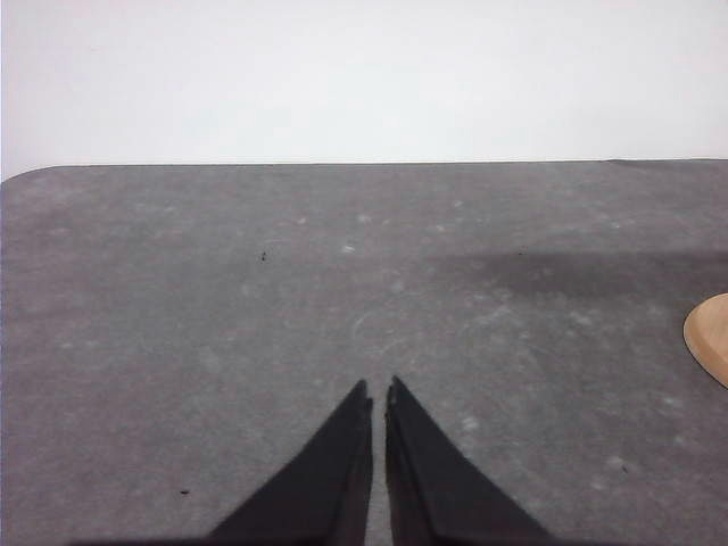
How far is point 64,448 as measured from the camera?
0.276 metres

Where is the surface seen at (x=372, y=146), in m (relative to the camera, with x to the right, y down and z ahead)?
(-0.008, -0.176, 0.721)

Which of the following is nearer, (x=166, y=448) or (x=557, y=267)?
(x=166, y=448)

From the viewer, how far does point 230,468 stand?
0.265 m

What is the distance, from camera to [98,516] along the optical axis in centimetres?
24.0

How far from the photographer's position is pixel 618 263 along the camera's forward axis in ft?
1.533

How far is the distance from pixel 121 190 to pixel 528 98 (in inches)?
21.06

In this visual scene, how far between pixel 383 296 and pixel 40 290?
278mm

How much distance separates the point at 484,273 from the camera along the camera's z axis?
1.467 feet

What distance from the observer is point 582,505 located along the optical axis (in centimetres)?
24.7

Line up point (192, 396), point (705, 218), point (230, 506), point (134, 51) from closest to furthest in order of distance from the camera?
point (230, 506), point (192, 396), point (705, 218), point (134, 51)

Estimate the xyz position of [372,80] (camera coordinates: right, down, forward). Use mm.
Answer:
(-8, -252, 679)

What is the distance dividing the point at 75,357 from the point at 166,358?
6.0 cm

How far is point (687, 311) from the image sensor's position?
0.399 meters

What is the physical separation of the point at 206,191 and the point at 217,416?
391mm

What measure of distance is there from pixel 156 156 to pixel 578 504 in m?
0.672

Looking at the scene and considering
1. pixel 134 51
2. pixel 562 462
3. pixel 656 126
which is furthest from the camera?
pixel 656 126

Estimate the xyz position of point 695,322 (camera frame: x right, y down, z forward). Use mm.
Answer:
(224, 36, 368)

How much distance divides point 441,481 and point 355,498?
1.6 centimetres

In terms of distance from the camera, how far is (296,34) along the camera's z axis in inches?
25.61

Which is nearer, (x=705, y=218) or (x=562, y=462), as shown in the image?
(x=562, y=462)

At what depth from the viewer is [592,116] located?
716 millimetres

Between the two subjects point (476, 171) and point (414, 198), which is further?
point (476, 171)
